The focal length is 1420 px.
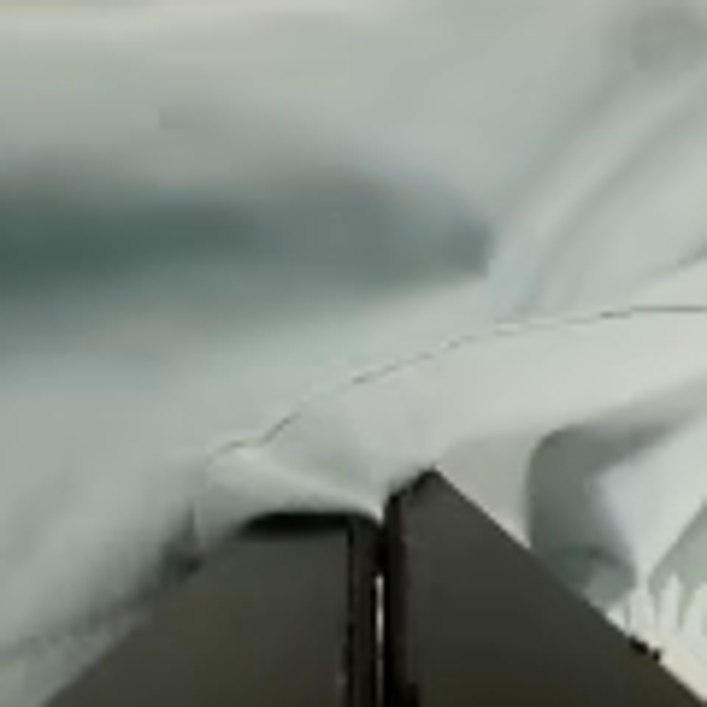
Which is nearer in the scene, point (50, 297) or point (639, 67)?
point (50, 297)

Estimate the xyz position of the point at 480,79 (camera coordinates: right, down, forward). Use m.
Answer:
(0.037, -0.080, 0.407)

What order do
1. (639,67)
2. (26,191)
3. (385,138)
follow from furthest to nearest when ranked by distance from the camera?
(639,67) → (385,138) → (26,191)

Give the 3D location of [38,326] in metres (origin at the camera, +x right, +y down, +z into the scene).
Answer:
(-0.068, -0.006, 0.309)

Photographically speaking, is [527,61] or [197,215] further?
[527,61]

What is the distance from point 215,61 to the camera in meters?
0.34

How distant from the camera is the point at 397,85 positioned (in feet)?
1.25

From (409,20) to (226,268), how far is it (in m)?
0.09

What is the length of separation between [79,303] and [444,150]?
12.9 cm

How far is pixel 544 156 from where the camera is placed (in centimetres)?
43.3

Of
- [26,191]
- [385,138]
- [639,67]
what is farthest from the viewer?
[639,67]

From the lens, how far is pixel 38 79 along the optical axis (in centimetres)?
30.2

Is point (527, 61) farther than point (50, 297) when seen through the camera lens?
Yes

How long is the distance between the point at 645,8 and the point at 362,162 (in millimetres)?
145

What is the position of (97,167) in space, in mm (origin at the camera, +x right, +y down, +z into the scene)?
(-57, -41, 315)

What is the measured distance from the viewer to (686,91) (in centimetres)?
48.7

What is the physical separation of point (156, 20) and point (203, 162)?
0.04 metres

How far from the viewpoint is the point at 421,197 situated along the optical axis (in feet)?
1.29

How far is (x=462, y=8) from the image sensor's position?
0.40 metres

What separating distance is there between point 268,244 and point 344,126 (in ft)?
0.13

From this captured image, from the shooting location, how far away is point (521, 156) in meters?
0.42

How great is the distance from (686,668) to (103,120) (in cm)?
32.1

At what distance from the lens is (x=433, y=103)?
39.3cm
